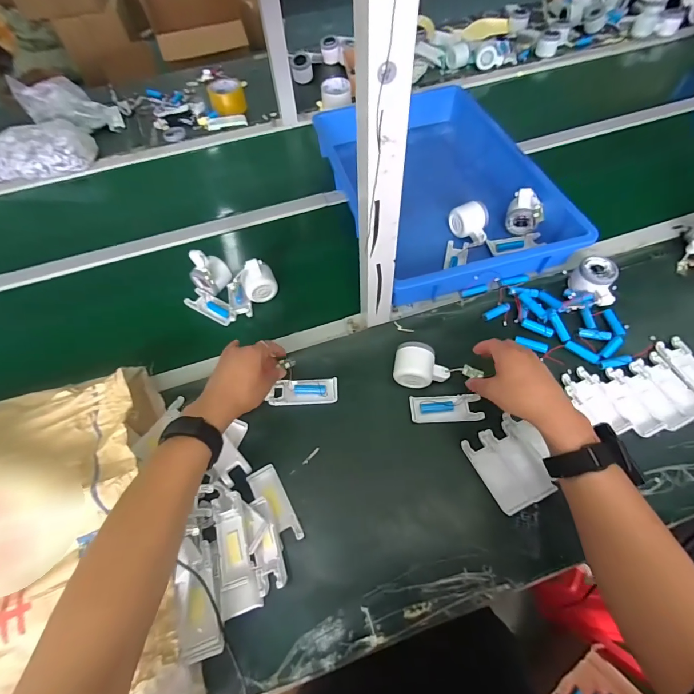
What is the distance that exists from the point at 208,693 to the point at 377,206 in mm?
573

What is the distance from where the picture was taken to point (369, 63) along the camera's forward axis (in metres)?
0.295

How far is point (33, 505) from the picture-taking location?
447 millimetres

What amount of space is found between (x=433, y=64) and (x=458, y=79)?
0.097 metres

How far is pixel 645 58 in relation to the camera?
1270mm

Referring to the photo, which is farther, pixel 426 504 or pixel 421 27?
pixel 421 27

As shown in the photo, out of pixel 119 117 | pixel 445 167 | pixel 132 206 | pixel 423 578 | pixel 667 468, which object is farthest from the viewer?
pixel 132 206

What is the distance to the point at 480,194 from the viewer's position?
803 mm

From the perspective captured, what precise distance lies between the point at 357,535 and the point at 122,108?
135.3 cm

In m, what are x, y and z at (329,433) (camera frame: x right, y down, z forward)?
(-0.026, 0.128, 0.539)

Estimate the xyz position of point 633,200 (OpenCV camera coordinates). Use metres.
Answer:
(1.076, -0.549, 1.365)

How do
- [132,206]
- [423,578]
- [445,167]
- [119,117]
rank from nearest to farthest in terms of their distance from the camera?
[423,578], [445,167], [119,117], [132,206]

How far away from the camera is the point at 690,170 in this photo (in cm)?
121.0

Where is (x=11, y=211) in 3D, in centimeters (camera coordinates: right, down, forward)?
(-106.5, -43.0, 115.4)

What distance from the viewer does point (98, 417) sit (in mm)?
491

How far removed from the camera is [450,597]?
432mm

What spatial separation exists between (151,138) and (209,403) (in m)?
1.034

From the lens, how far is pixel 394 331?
621 millimetres

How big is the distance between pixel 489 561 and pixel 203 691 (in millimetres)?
354

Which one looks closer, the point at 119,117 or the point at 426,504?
the point at 426,504

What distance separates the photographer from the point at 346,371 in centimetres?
58.5

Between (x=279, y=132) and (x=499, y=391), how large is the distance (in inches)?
38.78

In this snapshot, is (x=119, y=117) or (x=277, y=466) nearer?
(x=277, y=466)
